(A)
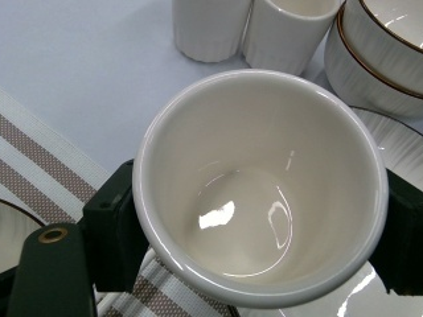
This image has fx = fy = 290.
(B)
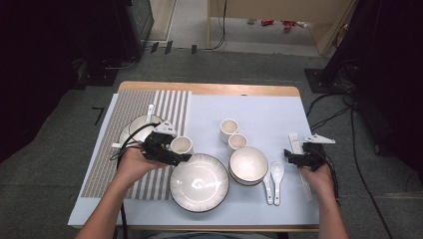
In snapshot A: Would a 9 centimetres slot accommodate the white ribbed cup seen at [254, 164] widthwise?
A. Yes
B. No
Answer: A
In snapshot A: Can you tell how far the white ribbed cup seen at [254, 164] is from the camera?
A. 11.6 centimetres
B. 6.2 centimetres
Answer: A
